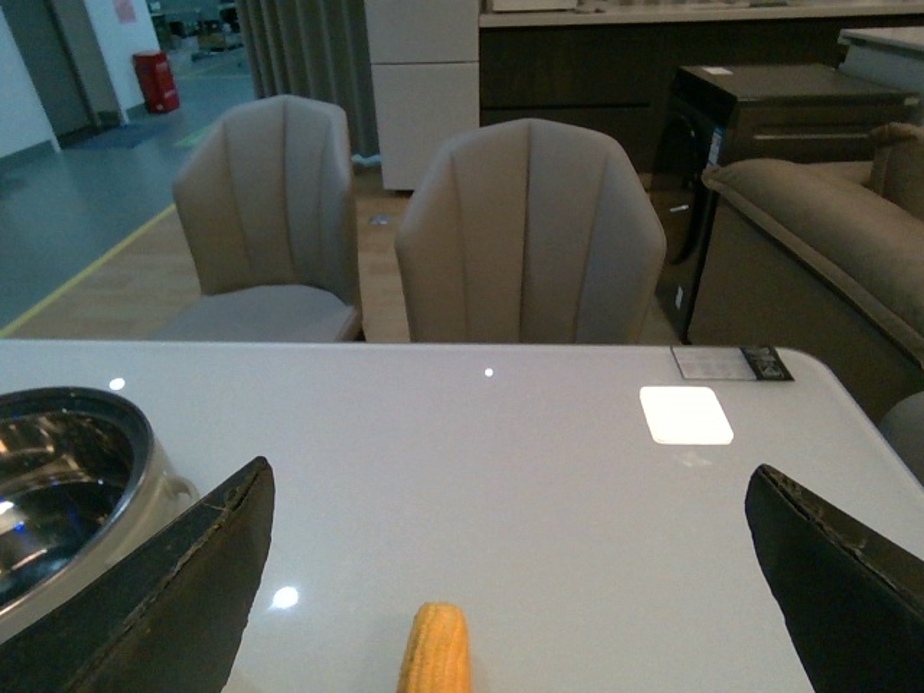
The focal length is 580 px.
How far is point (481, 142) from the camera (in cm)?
101.7
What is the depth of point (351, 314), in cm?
144.8
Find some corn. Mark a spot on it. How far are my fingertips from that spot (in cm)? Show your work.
Where the fingertips would meet: at (507, 482), depth ≈ 10.0 cm
Corn: at (435, 667), depth ≈ 36.2 cm
Ahead = object depth - fingertip depth = 36.2 - 10.0 = 26.2 cm
Right of the fingertips ≈ -2.5 cm
Down from the fingertips ≈ 17.7 cm
Total distance = sqrt(ahead^2 + right^2 + down^2) = sqrt(26.2^2 + (-2.5)^2 + 17.7^2) = 31.7 cm
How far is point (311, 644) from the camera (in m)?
0.427
